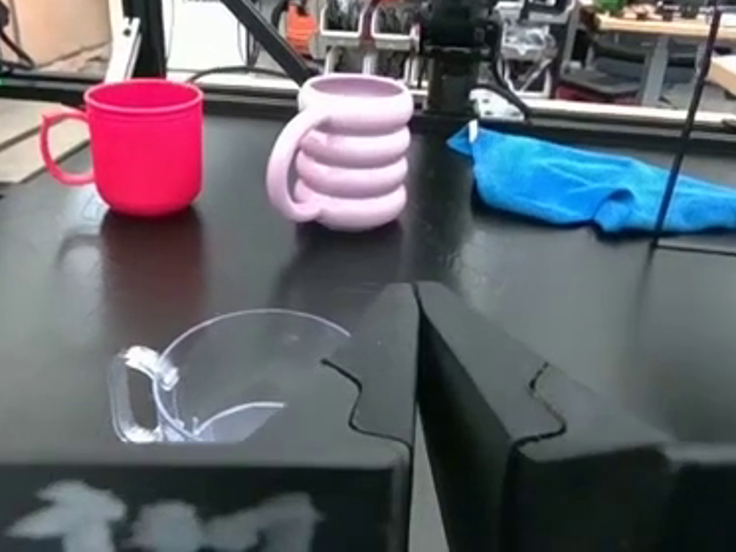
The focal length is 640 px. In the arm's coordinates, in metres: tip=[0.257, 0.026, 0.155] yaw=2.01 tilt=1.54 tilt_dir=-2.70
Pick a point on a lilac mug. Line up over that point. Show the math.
Lilac mug: pixel (343, 139)
Where the gripper would land: below the picture
Gap right in the picture ≈ -0.015 m
Gap up in the picture ≈ 0.344 m
Picture right, in the arm's axes = (cos(yaw), sin(yaw)) = (cos(2.01), sin(2.01)) = (-0.425, 0.905)
Picture up, in the arm's axes = (-sin(yaw), cos(yaw)) = (-0.905, -0.425)
Move = gap right * picture right + gap up * picture up = -0.015 * (-0.425, 0.905) + 0.344 * (-0.905, -0.425) = (-0.305, -0.160) m
Goal = tip + move = (0.257, 0.026) + (-0.305, -0.160) = (-0.048, -0.134) m
Distance to move = sqrt((-0.305)^2 + (-0.160)^2) = 0.344 m
Lined up before moving (within 0.02 m)? 0.344 >= 0.02, so no
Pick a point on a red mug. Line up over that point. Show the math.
Red mug: pixel (141, 115)
Where the gripper would land: below the picture
Gap right in the picture ≈ -0.160 m
Gap up in the picture ≈ 0.348 m
Picture right, in the arm's axes = (cos(yaw), sin(yaw)) = (cos(2.01), sin(2.01)) = (-0.425, 0.905)
Picture up, in the arm's axes = (-sin(yaw), cos(yaw)) = (-0.905, -0.425)
Move = gap right * picture right + gap up * picture up = -0.160 * (-0.425, 0.905) + 0.348 * (-0.905, -0.425) = (-0.247, -0.293) m
Goal = tip + move = (0.257, 0.026) + (-0.247, -0.293) = (0.010, -0.267) m
Distance to move = sqrt((-0.247)^2 + (-0.293)^2) = 0.383 m
Lined up before moving (within 0.02 m)? 0.383 >= 0.02, so no
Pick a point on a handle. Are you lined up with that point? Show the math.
Handle: pixel (299, 212)
Where the gripper would land: below the picture
Gap right in the picture ≈ -0.045 m
Gap up in the picture ≈ 0.324 m
Picture right, in the arm's axes = (cos(yaw), sin(yaw)) = (cos(2.01), sin(2.01)) = (-0.425, 0.905)
Picture up, in the arm's axes = (-sin(yaw), cos(yaw)) = (-0.905, -0.425)
Move = gap right * picture right + gap up * picture up = -0.045 * (-0.425, 0.905) + 0.324 * (-0.905, -0.425) = (-0.274, -0.178) m
Goal = tip + move = (0.257, 0.026) + (-0.274, -0.178) = (-0.017, -0.152) m
Distance to move = sqrt((-0.274)^2 + (-0.178)^2) = 0.327 m
Lined up (within 0.02 m)? 0.327 >= 0.02, so no
